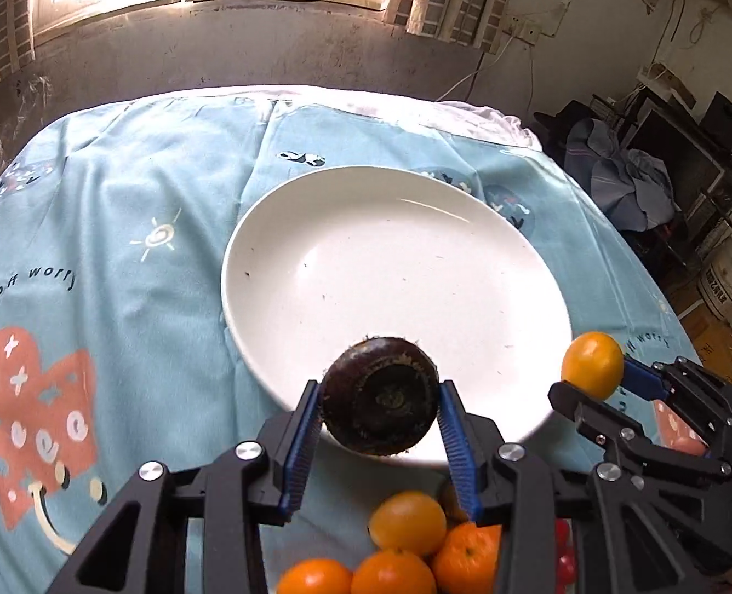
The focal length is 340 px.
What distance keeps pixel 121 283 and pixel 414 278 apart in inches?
8.59

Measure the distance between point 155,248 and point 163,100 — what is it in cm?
33.6

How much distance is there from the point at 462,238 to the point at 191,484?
280 millimetres

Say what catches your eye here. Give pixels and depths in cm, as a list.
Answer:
- dark brown round fruit (379, 396): 10.7 cm
- blue patterned tablecloth (105, 261): 19.1 cm
- white plate (379, 261): 26.0 cm

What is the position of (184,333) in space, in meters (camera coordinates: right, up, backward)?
(-0.114, -0.022, -0.189)

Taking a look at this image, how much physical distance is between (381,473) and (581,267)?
11.47 inches

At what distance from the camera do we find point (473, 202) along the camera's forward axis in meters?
0.298

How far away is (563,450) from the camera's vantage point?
0.613 ft

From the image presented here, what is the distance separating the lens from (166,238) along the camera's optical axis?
22.2 centimetres

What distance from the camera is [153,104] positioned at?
1.191 ft

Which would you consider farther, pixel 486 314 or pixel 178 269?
pixel 486 314

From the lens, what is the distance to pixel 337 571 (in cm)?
11.4

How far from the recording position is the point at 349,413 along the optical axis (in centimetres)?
10.6

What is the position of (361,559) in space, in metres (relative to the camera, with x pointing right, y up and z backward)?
(-0.004, -0.136, -0.136)

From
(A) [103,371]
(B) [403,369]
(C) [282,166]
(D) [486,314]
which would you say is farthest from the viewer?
(C) [282,166]

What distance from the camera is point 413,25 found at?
1.941 ft

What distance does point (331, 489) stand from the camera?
15.7cm

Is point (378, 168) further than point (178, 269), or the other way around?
point (378, 168)
